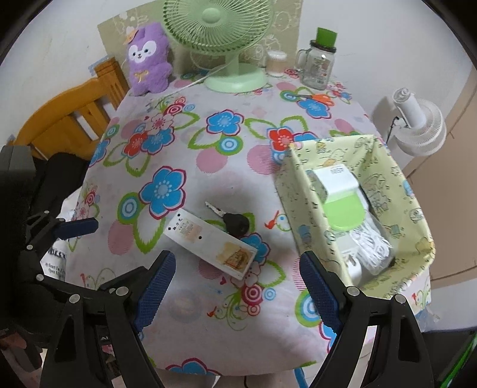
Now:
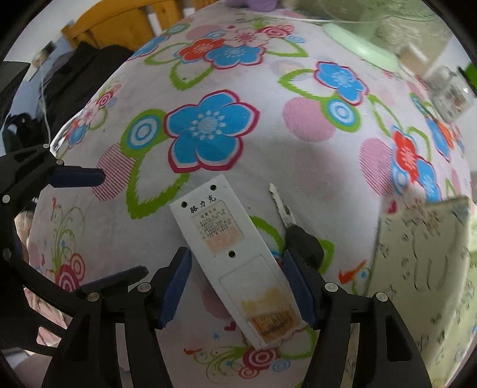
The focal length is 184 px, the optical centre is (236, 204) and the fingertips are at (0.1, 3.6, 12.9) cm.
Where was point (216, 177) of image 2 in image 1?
[178, 210]
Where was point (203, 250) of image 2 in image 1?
[187, 243]
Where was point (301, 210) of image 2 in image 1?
[226, 205]
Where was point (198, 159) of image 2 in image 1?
[166, 208]
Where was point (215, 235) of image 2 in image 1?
[189, 233]
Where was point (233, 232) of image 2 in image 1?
[196, 228]
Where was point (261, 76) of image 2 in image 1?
[177, 148]
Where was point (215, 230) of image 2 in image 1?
[188, 231]
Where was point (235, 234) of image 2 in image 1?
[197, 228]
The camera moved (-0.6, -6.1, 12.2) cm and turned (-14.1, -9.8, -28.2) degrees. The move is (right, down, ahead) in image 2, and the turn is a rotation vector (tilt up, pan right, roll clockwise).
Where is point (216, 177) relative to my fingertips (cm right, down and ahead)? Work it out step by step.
Same point in image 1: (178, 210)
Lens distortion: small
Without the rotation = (178, 210) rotated by (14.1, 9.8, 28.2) degrees = (224, 146)
Parallax in y = 146 − 177 = -31 px
Pixels from centre = 146 − 204 = -58 px
Depth = (focal length × move down − pixels from centre × move ahead) / parallax = (184 × (-6.1) − (-58) × 12.2) / (-31) = (-1122.4 − (-707.6)) / (-31) = -414.8 / (-31) = 13.4 cm
Right of the camera = (x − centre x) × depth / focal length = (216 − 236) × 13.4 / 184 = -1.5 cm
Down from the camera = (y − centre y) × depth / focal length = (177 − 204) × 13.4 / 184 = -2.0 cm
From the fingertips = (right, down, depth) − fingertips = (-1.5, -2.0, 13.4) − (0.1, 3.6, 12.9) = (-1.6, -5.6, 0.5) cm
If I closed now, would that point be between the fingertips? no
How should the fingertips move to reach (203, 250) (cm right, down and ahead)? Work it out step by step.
Same point in image 1: (187, 243)
Lens distortion: small
Without the rotation = (187, 243) rotated by (14.1, 9.8, 28.2) degrees = (217, 179)
Parallax in y = 179 − 250 = -71 px
Pixels from centre = 179 − 204 = -25 px
Depth = (focal length × move down − pixels from centre × move ahead) / parallax = (184 × (-6.1) − (-25) × 12.2) / (-71) = (-1122.4 − (-305)) / (-71) = -817.4 / (-71) = 11.5 cm
Right of the camera ≈ -2.2 cm
Down from the camera ≈ 3.0 cm
From the fingertips = (right, down, depth) − fingertips = (-2.2, 3.0, 11.5) − (0.1, 3.6, 12.9) = (-2.3, -0.6, -1.4) cm
If I closed now, would that point be between the fingertips? maybe
